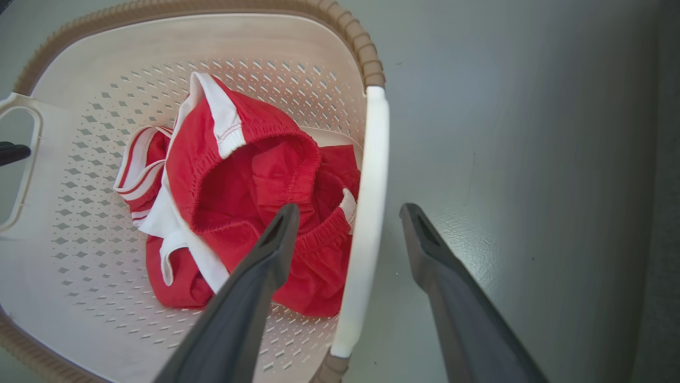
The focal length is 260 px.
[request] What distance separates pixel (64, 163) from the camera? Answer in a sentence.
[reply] Its depth is about 22.6cm.
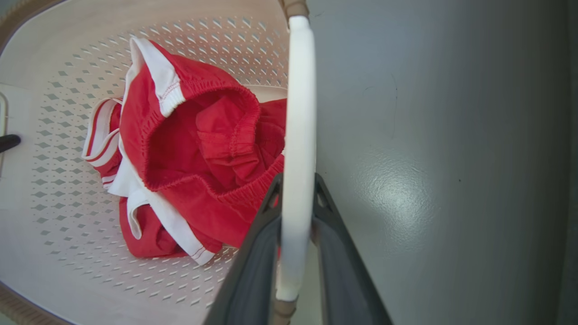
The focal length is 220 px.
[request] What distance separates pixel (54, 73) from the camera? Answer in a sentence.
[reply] Its depth is about 21.2cm.
